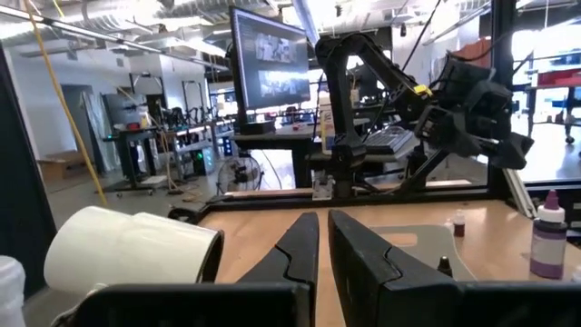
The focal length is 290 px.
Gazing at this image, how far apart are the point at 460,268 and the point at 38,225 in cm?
261.0

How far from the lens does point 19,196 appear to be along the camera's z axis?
193.8cm

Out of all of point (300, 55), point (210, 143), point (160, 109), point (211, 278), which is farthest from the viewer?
point (210, 143)

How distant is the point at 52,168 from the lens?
466.2 cm

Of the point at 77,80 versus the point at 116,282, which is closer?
the point at 116,282

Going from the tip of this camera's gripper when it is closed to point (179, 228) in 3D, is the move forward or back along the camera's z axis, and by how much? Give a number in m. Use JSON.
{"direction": "forward", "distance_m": 0.212}

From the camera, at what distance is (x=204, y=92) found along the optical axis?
4.861 metres

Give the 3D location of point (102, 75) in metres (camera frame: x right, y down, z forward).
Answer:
(-3.151, -1.502, 4.814)

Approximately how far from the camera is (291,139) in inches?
48.64

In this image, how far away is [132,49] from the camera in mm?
4804

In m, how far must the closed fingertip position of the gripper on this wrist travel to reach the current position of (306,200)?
0.680

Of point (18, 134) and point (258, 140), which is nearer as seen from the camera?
point (258, 140)

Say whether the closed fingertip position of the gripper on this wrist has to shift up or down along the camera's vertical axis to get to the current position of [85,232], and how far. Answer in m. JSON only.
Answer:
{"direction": "down", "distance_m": 0.047}

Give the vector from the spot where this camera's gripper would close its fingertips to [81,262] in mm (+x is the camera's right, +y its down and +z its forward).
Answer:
(-217, 74, 174)

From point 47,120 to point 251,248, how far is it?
231.44 inches

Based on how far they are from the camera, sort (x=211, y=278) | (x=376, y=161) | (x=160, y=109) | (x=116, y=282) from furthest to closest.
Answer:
(x=160, y=109) > (x=376, y=161) > (x=211, y=278) > (x=116, y=282)

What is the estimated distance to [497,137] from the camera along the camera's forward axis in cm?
47.3

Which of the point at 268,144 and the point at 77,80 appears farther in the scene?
the point at 77,80

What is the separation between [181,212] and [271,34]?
1.037 meters

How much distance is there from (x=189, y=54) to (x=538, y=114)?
5.346m

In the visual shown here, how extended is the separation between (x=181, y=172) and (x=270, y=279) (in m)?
4.587

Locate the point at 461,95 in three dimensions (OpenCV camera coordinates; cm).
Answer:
(29.5, -12.4, 51.0)

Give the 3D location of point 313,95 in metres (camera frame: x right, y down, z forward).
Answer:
(0.137, -0.465, 1.931)

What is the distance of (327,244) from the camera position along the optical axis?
579 mm

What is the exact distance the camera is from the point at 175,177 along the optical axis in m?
4.442

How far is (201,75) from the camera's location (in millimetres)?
5052

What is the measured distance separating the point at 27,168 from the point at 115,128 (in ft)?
7.039
